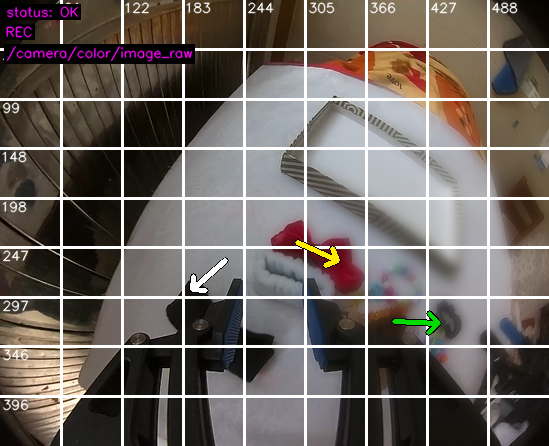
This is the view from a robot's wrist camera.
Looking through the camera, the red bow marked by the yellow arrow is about 8.8 inches away.
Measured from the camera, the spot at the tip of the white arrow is 6.8 inches away.
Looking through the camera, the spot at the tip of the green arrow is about 8.6 inches away.
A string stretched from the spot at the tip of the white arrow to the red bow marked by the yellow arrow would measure 6.0 inches.
